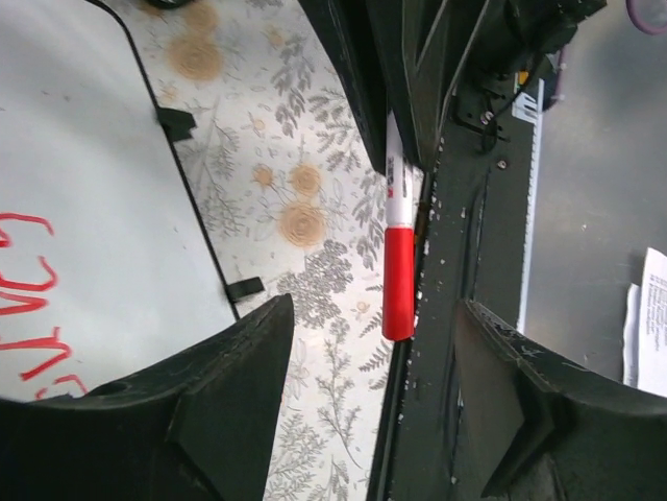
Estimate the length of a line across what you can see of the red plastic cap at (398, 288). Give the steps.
True size ≈ 4.2 cm
Edges: (398, 228), (398, 340)
Size in the image = 340 - 228 = 112 px
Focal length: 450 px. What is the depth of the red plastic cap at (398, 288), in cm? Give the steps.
Distance from the camera = focal length · true size / size in the image = 450 · 4.2 / 112 = 16.9 cm
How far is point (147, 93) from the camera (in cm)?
34.2
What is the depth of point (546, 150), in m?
0.536
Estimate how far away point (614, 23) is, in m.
0.630
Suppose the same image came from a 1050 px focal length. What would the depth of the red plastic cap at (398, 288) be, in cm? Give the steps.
Distance from the camera = focal length · true size / size in the image = 1050 · 4.2 / 112 = 39.4 cm
